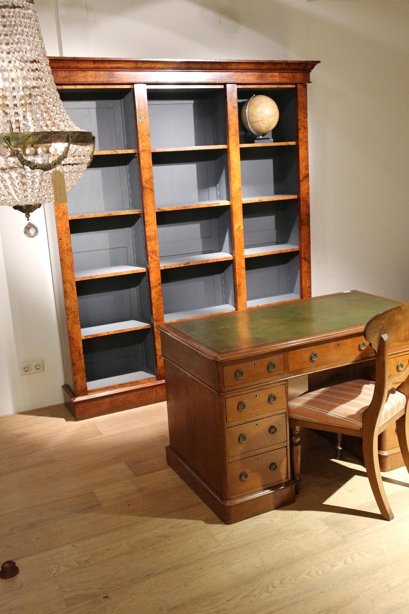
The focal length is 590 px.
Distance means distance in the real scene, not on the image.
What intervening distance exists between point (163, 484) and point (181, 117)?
8.93 feet

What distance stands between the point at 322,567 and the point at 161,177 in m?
3.01

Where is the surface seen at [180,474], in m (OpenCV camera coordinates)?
(-0.13, 0.91, 3.21)

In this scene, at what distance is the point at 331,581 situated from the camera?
7.67ft

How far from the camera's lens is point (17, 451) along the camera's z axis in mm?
3666

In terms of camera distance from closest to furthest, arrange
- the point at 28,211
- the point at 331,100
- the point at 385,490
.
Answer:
1. the point at 28,211
2. the point at 385,490
3. the point at 331,100

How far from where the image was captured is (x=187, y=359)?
287cm

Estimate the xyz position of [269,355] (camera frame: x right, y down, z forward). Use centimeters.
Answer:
(30, 22, 268)

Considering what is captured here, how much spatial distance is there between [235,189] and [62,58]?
4.89ft

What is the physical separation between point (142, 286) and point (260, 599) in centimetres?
255

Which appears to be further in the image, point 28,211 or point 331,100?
point 331,100

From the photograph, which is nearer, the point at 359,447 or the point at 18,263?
the point at 359,447

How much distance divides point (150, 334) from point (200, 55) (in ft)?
7.01

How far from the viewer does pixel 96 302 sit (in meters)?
4.40

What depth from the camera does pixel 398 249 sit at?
5.68 metres

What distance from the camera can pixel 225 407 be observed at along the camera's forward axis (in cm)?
262

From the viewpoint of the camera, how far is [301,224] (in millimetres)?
4723

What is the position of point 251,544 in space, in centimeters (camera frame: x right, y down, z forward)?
(21, 105, 260)

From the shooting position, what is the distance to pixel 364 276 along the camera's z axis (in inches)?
217

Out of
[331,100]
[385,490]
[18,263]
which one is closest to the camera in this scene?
[385,490]

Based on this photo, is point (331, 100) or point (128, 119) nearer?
point (128, 119)

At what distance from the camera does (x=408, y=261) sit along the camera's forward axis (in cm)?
575

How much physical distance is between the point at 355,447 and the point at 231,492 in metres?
0.91
